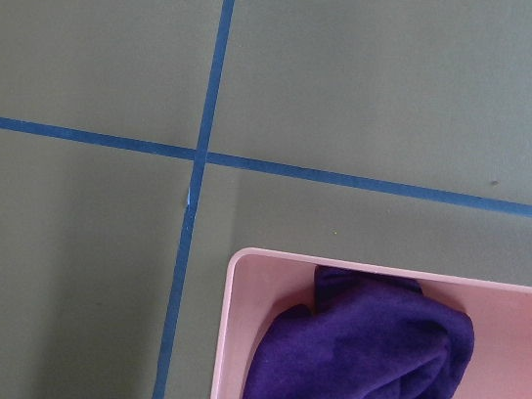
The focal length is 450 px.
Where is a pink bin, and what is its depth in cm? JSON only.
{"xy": [268, 282], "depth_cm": 39.0}
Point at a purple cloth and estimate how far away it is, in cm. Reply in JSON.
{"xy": [376, 340], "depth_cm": 36.5}
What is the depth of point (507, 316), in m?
0.391
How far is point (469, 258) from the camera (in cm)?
40.0
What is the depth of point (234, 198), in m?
0.404
